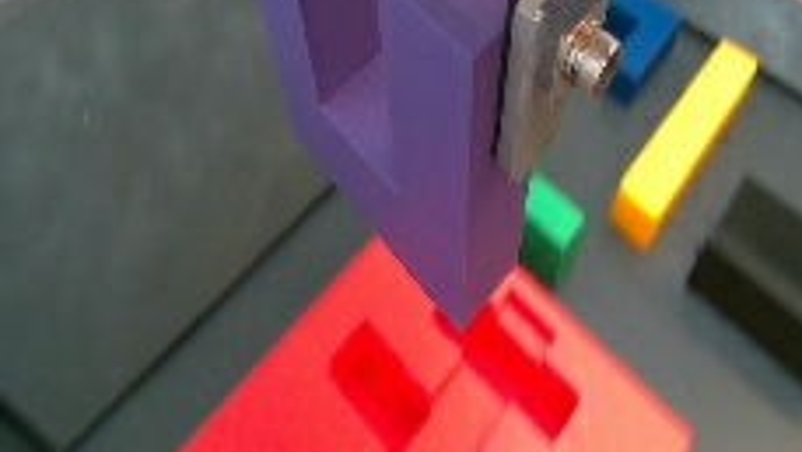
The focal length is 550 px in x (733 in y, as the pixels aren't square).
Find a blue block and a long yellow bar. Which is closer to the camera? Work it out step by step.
Blue block: at (646, 26), depth ~ 56.7 cm
Long yellow bar: at (649, 190), depth ~ 45.4 cm
Compare the depths: 45.4 < 56.7
Closer to the camera: long yellow bar
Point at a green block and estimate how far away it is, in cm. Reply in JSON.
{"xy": [551, 233], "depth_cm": 42.5}
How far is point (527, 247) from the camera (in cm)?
45.2
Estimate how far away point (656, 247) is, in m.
0.474
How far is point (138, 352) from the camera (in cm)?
41.1
